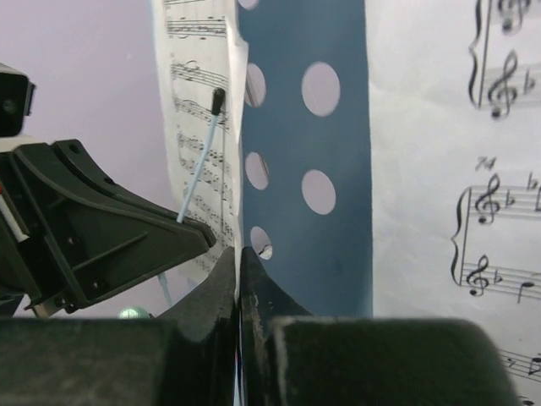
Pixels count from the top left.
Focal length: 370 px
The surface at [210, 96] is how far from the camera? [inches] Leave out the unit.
8.2
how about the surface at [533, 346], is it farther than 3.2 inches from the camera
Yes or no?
yes
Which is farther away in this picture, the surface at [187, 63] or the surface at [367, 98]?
surface at [187, 63]
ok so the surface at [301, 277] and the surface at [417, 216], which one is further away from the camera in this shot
surface at [301, 277]
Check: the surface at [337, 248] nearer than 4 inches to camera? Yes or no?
no
